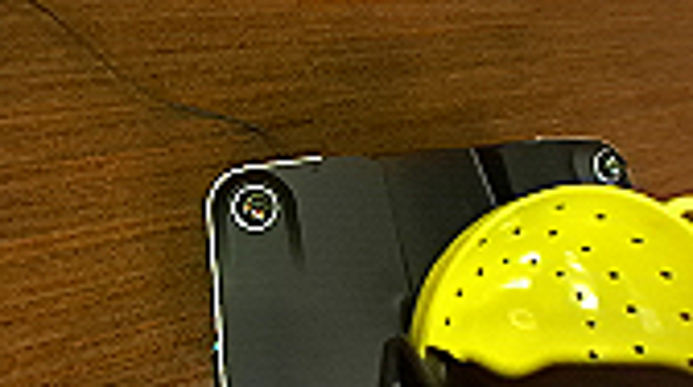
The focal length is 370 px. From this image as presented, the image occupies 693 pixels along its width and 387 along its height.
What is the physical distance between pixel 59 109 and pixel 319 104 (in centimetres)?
48.8

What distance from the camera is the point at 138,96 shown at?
728mm

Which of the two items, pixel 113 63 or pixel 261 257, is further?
pixel 113 63

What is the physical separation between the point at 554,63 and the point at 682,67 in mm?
396

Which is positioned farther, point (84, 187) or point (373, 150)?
point (373, 150)

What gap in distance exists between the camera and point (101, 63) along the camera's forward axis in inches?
28.32

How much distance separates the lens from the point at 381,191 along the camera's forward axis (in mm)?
500

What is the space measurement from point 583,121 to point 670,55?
35.2 cm

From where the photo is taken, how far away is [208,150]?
0.74 meters

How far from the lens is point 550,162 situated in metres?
0.59

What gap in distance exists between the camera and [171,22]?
2.516 ft

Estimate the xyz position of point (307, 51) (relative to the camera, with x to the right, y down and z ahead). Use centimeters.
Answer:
(-8.5, -31.1, 81.7)

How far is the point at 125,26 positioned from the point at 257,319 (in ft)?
2.18

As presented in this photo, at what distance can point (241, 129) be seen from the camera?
2.538ft

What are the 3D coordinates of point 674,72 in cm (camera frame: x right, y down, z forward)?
(89.9, -33.4, 102.4)

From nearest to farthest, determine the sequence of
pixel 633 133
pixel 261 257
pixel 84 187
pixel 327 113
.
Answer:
1. pixel 261 257
2. pixel 84 187
3. pixel 327 113
4. pixel 633 133

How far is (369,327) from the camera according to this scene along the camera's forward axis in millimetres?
446

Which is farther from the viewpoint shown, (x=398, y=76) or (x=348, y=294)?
(x=398, y=76)

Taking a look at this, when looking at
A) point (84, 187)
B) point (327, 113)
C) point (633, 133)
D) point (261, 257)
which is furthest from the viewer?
point (633, 133)

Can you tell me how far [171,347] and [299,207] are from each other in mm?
413

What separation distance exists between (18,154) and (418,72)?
0.81 m

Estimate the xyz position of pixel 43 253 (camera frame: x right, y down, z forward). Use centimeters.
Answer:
(-52.5, 10.4, 64.8)

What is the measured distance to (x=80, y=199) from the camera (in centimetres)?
67.4
